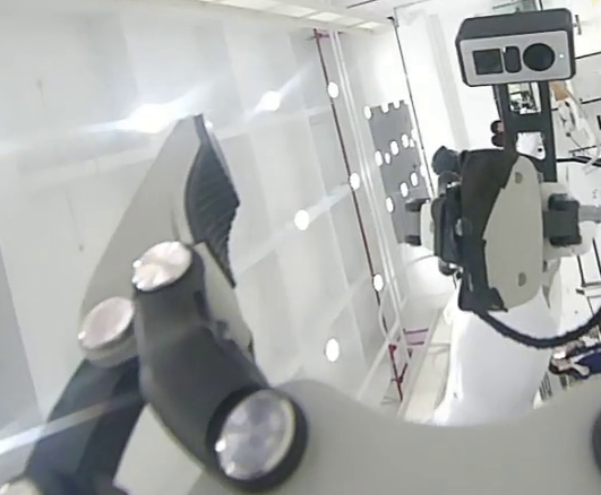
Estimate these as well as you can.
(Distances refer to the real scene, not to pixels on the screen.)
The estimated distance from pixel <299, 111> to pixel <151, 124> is 6.5 feet.
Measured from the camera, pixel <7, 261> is 16.1 feet away.
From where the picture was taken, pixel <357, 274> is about 24.2 feet away.
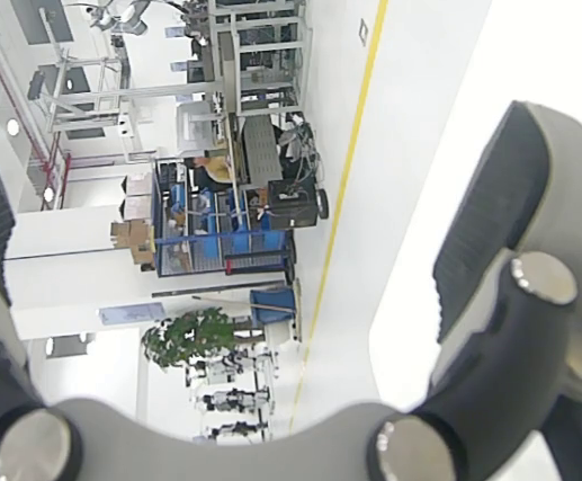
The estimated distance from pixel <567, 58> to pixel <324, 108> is 11.9 feet.
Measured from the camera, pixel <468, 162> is 1.6 feet away.
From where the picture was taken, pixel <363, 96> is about 9.5 feet away.
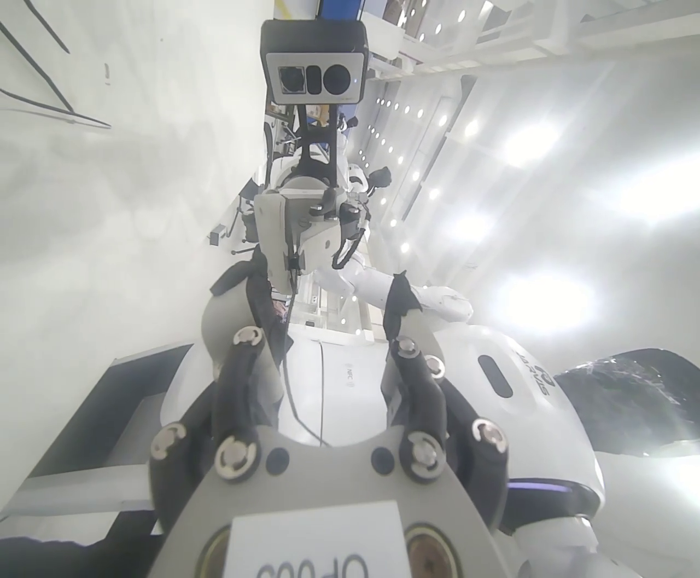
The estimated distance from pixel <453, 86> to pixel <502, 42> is 3.4 feet.
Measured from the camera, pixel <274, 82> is 0.5 feet away.
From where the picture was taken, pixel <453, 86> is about 17.3 feet away.
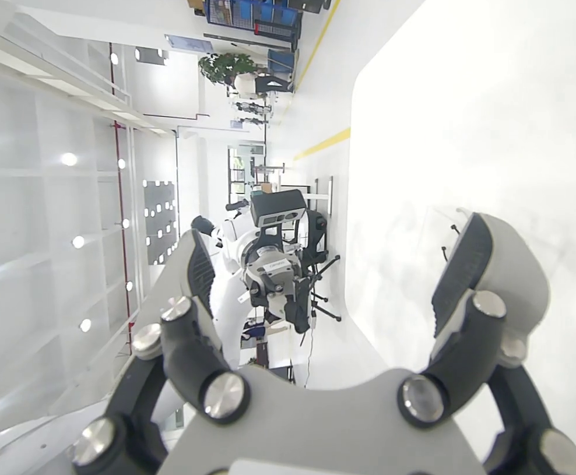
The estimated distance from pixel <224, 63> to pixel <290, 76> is 4.4 feet.
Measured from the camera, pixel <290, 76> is 16.8 feet away.
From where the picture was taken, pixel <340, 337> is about 9.1 feet away.
